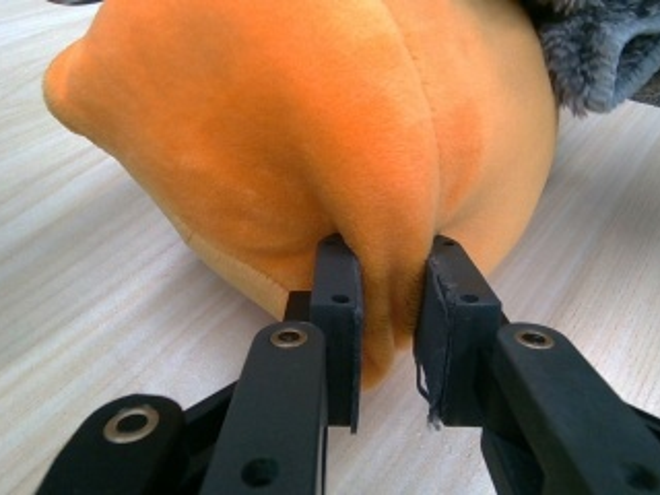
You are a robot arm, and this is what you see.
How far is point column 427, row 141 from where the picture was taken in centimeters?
7.9
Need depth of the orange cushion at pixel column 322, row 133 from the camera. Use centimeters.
7.8
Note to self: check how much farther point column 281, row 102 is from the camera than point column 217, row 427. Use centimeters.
2.5
